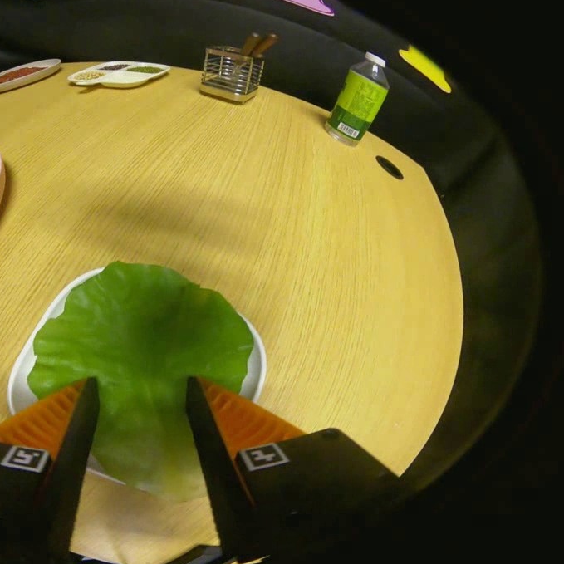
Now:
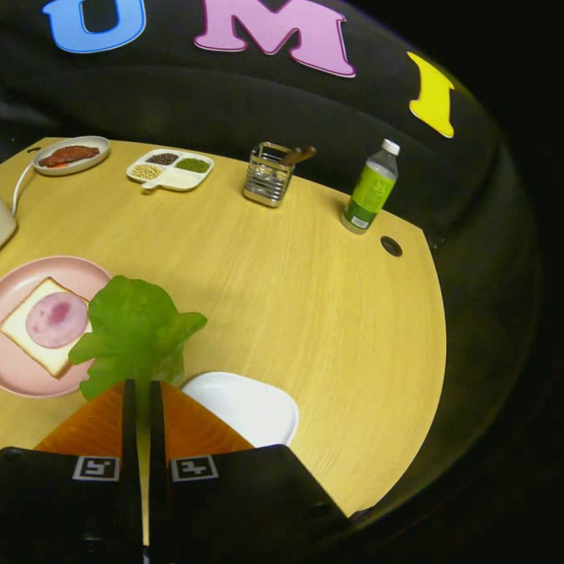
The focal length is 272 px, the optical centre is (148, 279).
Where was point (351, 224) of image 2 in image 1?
[337, 131]
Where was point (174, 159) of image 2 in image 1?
[126, 66]
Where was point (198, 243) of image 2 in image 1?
[127, 127]
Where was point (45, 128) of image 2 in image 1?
[4, 63]
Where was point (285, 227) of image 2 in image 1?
[251, 123]
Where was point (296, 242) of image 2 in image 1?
[263, 134]
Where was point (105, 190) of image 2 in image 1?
[41, 96]
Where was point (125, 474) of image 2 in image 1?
on the gripper
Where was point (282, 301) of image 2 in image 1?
[237, 188]
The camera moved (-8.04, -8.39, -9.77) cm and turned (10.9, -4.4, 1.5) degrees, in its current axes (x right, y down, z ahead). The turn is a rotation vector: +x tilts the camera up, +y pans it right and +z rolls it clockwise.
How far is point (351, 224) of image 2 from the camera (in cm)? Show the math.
Match in image 1: (337, 131)
Lens distortion: too large to triangulate
Depth by eye ≈ 37.7 cm
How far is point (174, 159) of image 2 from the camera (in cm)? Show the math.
Match in image 1: (126, 66)
Lens distortion: too large to triangulate
Depth by eye ≈ 54.1 cm
